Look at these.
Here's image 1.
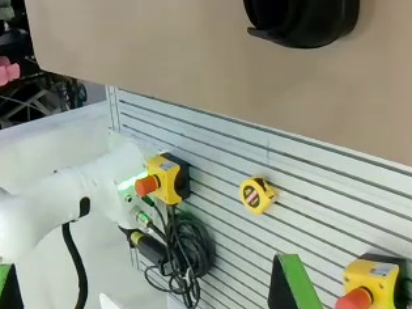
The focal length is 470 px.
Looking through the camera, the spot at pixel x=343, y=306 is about 58.0 cm away.
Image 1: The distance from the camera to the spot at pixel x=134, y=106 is 104.8 cm.
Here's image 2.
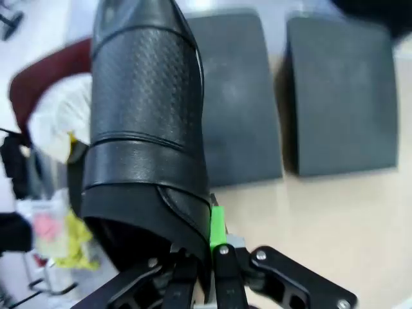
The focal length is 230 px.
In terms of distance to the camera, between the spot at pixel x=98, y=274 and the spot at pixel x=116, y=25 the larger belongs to the spot at pixel x=98, y=274.
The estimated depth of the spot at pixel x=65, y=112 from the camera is 73.8 cm.
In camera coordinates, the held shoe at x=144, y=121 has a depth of 10.7 cm.
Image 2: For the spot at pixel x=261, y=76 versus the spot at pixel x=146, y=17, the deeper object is the spot at pixel x=261, y=76.
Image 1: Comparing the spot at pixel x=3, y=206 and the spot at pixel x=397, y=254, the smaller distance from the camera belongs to the spot at pixel x=397, y=254.
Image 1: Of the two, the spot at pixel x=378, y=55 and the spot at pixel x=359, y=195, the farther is the spot at pixel x=359, y=195.
